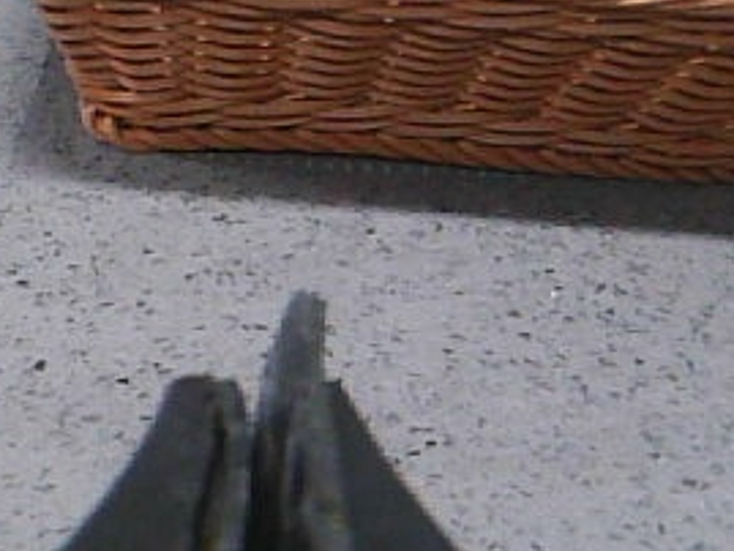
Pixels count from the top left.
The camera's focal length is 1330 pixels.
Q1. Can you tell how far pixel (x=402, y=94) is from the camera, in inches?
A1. About 12 in.

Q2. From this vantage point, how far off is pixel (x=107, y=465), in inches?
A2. 9 in.

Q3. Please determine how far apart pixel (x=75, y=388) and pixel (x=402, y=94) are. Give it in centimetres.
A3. Somewhere around 11 cm.

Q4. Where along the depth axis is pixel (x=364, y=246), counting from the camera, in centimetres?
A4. Estimated at 30 cm.

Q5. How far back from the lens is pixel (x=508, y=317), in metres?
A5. The camera is 0.28 m from pixel (x=508, y=317).

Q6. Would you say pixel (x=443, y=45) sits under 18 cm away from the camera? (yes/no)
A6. No.

